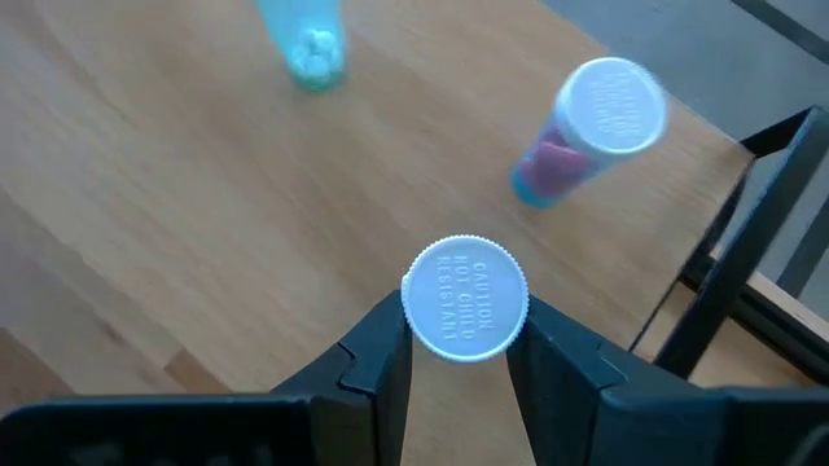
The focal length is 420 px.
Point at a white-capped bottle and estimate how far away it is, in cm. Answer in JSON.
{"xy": [465, 297], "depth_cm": 8.9}
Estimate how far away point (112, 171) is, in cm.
15.7
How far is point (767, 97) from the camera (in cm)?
132.2
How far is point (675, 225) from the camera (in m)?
0.165
